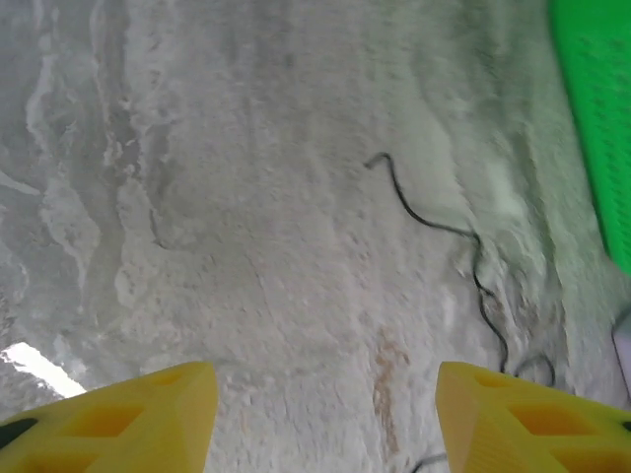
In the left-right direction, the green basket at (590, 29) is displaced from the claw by 10.9 cm right.
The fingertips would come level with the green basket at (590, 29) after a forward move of 11.3 cm.
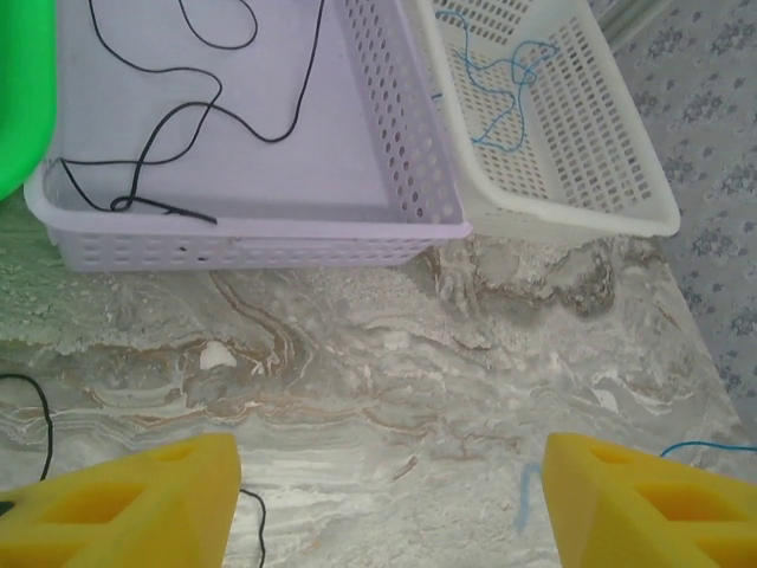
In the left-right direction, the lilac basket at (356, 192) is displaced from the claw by 2.8 cm left.
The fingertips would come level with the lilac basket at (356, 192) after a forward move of 31.9 cm.
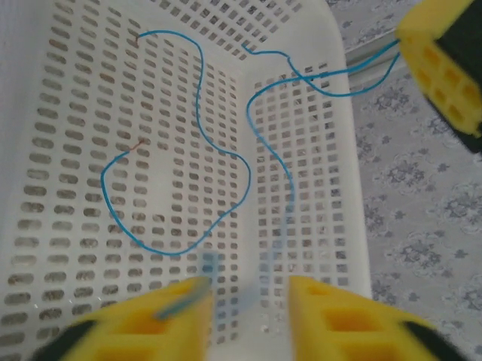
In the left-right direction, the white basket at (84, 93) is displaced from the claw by 10.9 cm left.
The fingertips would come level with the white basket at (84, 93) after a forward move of 13.0 cm.
